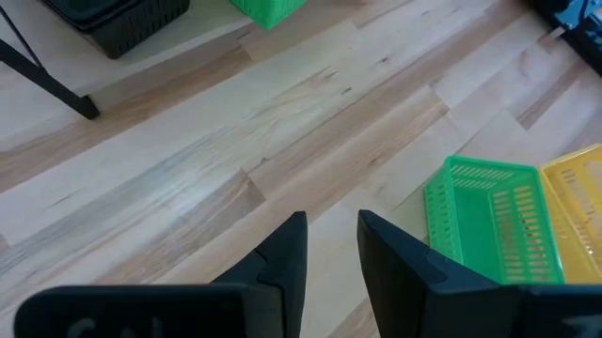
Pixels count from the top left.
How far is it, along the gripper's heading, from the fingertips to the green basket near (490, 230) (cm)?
That'd be 20.6 cm.
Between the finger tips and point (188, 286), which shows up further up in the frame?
In the frame, the finger tips appear further up.
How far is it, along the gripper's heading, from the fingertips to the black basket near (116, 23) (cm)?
That'd be 14.5 cm.
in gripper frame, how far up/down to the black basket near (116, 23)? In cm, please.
The up/down move of the end effector in its own frame that lines it up with the black basket near (116, 23) is 8.3 cm up.
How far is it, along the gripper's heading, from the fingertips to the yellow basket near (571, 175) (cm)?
That'd be 26.6 cm.
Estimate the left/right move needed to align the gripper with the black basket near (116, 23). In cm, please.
Probably 14.7 cm to the left.
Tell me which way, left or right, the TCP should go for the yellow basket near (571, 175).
Right, as far as I can tell.
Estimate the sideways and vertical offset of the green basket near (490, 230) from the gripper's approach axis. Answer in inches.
Shift 8.0 in to the right and 4.9 in down.
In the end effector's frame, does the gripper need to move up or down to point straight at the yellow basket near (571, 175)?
The gripper should go down.
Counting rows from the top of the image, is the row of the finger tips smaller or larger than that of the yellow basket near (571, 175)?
The row number is larger for the finger tips.
